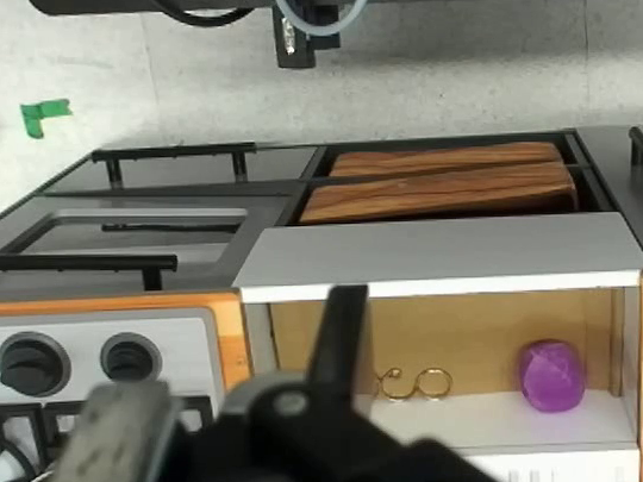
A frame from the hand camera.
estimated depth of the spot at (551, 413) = 79 cm
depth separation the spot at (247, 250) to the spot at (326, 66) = 38 cm
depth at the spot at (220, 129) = 132 cm
